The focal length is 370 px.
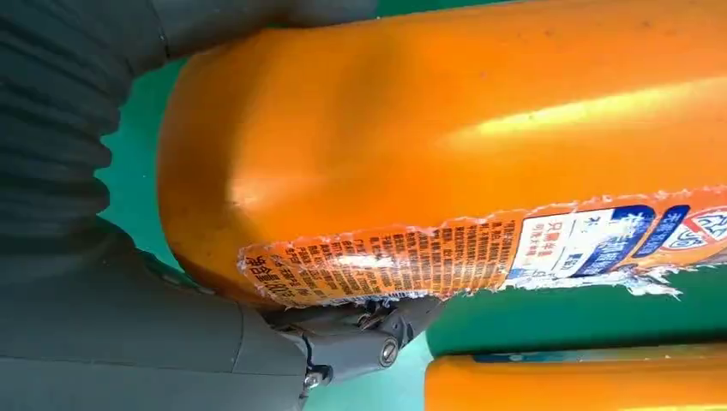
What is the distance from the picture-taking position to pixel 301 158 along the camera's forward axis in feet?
0.250
